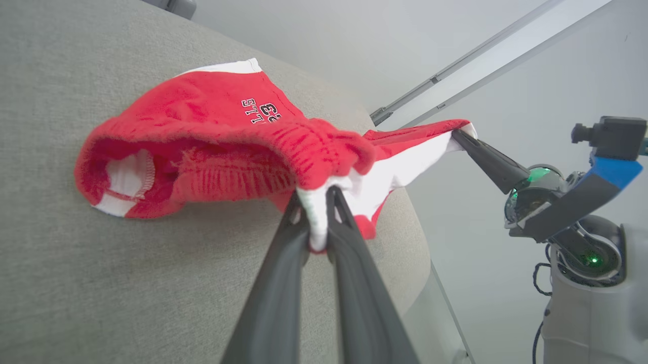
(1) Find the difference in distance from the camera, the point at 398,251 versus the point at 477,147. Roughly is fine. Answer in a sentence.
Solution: The range offset of the point at 398,251 beyond the point at 477,147 is 6 inches.
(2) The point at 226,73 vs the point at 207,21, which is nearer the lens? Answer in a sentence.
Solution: Of the point at 226,73 and the point at 207,21, the lower depth value goes to the point at 226,73.
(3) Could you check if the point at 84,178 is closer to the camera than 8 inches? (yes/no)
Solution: Yes
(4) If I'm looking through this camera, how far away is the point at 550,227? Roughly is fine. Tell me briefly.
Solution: The depth of the point at 550,227 is 9 inches.
